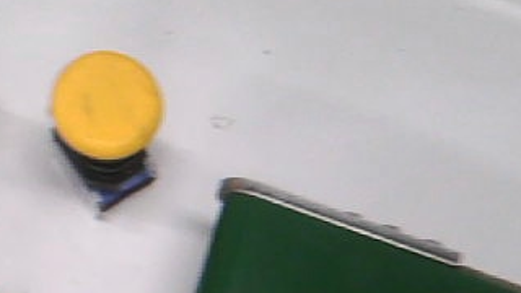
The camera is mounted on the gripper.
<question>Let me know whether the yellow button at (106, 101) exceeds 9 centimeters in width. (yes/no)</question>
<answer>no</answer>
<question>the depth at the yellow button at (106, 101)? A rough figure will do. Reply in plain English.</question>
<answer>It's roughly 26 centimeters from the lens.</answer>
